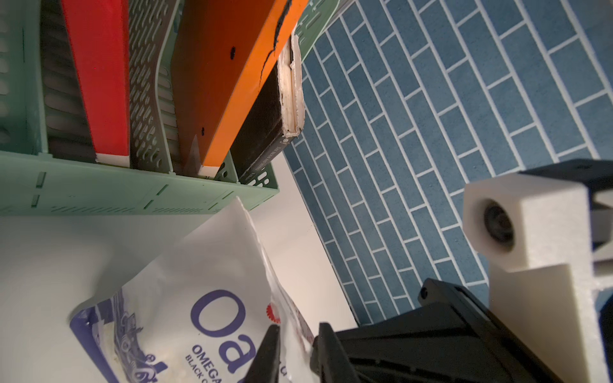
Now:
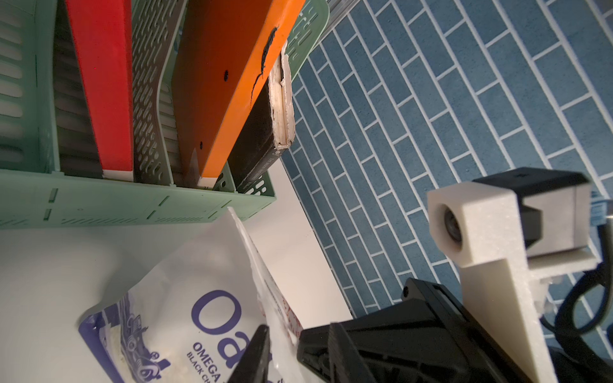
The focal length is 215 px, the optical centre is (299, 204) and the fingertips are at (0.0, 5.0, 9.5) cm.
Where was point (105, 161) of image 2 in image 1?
[99, 144]
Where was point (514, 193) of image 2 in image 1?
[585, 187]
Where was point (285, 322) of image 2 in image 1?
[298, 327]
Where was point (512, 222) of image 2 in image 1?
[580, 221]
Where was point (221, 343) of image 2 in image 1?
[223, 347]
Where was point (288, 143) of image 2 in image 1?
[297, 131]
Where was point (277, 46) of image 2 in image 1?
[293, 17]
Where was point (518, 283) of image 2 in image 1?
[579, 292]
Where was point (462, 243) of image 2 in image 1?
[514, 243]
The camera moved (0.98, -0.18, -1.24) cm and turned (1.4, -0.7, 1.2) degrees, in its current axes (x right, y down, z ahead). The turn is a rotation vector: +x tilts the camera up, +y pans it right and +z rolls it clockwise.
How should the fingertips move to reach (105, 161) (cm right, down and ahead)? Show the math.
Match in image 1: (99, 144)
Lens distortion: small
With the camera's turn undone = (99, 144) rotated by (-1.4, 0.7, -1.2) degrees = (104, 154)
Disparity in y = 154 - 161 = -7 px, too small to triangulate
Depth ≈ 16.5 cm
Right of the camera = (x - centre x) · depth / focal length = (105 - 299) · 16.5 / 215 = -14.9 cm
Down from the camera = (y - centre y) · depth / focal length = (161 - 204) · 16.5 / 215 = -3.3 cm
Offset = (right, down, depth) - fingertips = (-14.9, -3.3, 16.5) - (0.0, 5.0, 9.5) = (-14.9, -8.3, 7.0) cm
Between the fingers? no
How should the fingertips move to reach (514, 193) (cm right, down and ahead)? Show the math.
Match in image 1: (585, 187)
Lens distortion: small
With the camera's turn undone = (585, 187) rotated by (-1.4, 0.7, -1.2) degrees = (591, 186)
Disparity in x = 591 - 514 = 77 px
Pixels from centre = 591 - 299 = 292 px
Depth = (focal length · move right - pixels from centre · move ahead) / disparity = (215 · 0.98 - 292 · (-1.24)) / 77 = (210.7 - (-362.08)) / 77 = 572.78 / 77 = 7.4 cm
Right of the camera = (x - centre x) · depth / focal length = (514 - 299) · 7.4 / 215 = 7.4 cm
Down from the camera = (y - centre y) · depth / focal length = (193 - 204) · 7.4 / 215 = -0.4 cm
Offset = (right, down, depth) - fingertips = (7.4, -0.4, 7.4) - (0.0, 5.0, 9.5) = (7.4, -5.4, -2.1) cm
Between the fingers? no
